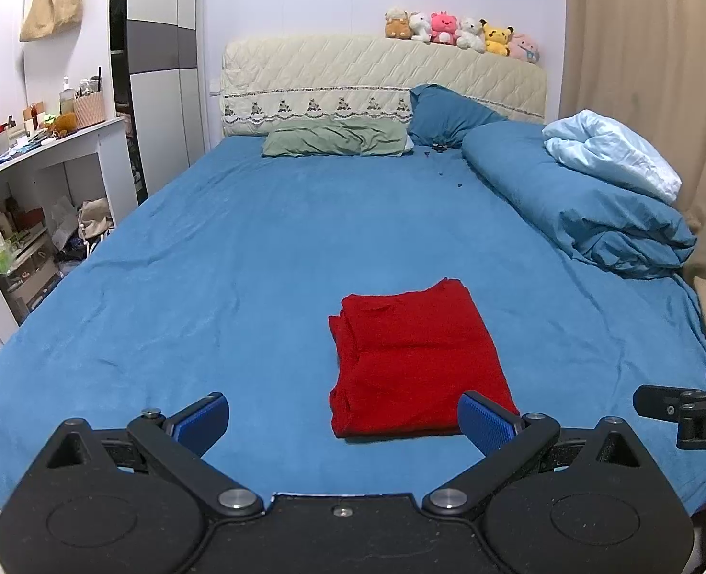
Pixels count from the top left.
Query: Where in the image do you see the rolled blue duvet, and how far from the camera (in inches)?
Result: (582,212), 27.6 in
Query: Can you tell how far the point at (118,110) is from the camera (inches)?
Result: 40.8
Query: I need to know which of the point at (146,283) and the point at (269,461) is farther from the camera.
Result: point at (146,283)
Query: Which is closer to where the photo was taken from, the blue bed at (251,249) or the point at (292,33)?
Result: blue bed at (251,249)
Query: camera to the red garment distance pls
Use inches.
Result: 18.7
